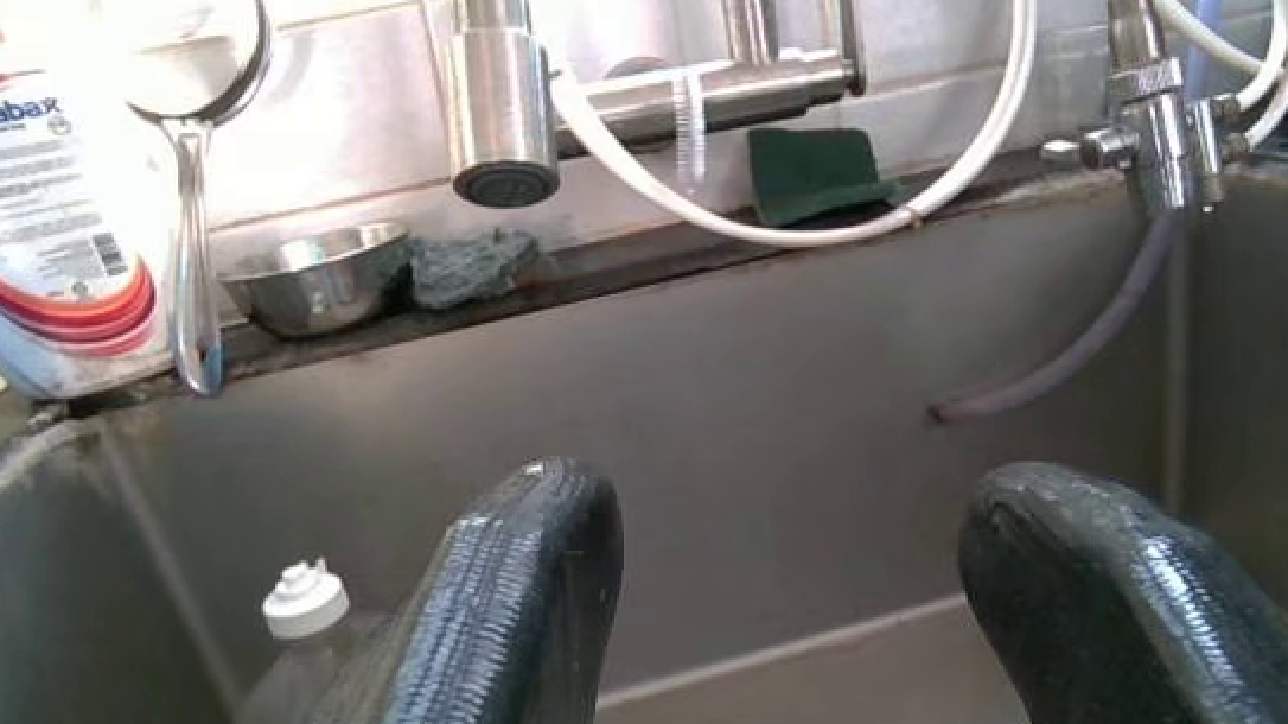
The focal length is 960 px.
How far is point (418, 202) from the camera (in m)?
0.46
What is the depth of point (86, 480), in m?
0.39
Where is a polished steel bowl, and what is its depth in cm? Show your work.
Pixel: (316, 283)
Edges: (238, 304), (406, 262)
Size in the image = sqrt((406 - 238)**2 + (304 - 262)**2) = 173 px
Actual size ~ 7.3 cm
Depth = focal length * actual size / size in the image = 960 * 7.3 / 173 = 40.5 cm
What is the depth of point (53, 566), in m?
0.35
